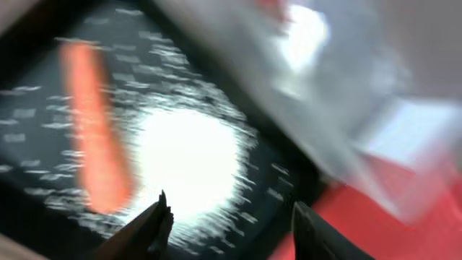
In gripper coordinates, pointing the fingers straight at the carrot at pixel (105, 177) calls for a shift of 8.7 cm to the left and 2.9 cm down.
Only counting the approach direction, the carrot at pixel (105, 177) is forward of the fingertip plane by 6.1 cm.
